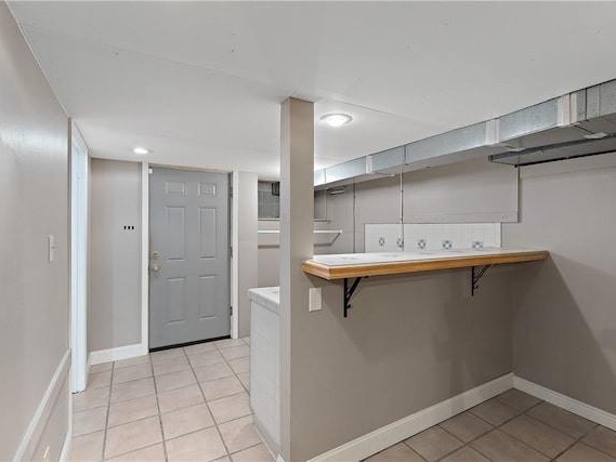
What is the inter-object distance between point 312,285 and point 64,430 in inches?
66.6

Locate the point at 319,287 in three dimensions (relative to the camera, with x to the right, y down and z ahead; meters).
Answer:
(0.07, 0.32, 1.83)

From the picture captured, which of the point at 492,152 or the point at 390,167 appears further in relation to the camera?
the point at 390,167

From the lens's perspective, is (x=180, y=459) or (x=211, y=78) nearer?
(x=211, y=78)

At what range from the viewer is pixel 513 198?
2.74m

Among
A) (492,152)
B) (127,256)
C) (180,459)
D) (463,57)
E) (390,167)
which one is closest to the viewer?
(463,57)

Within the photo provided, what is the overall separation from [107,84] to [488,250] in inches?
107

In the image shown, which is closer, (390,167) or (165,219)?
(390,167)

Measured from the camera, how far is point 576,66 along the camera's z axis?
143 cm

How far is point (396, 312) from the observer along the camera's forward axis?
2137mm

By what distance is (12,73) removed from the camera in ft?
3.71

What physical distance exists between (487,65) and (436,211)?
2.02 m

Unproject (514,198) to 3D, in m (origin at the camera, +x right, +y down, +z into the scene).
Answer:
(1.74, -0.27, 2.73)

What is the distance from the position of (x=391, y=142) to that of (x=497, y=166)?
37.8 inches

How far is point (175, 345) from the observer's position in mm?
3811

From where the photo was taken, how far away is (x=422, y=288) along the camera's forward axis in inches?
89.1

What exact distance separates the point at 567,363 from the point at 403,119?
2.24 m

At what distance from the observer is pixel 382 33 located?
120 centimetres

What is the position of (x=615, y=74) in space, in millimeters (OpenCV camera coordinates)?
(1410, -719, 1491)

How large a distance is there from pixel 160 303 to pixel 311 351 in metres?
2.56

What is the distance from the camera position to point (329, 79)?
157cm

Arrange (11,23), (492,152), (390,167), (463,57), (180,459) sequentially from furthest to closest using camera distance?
1. (390,167)
2. (492,152)
3. (180,459)
4. (463,57)
5. (11,23)

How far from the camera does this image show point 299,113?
1.80 m
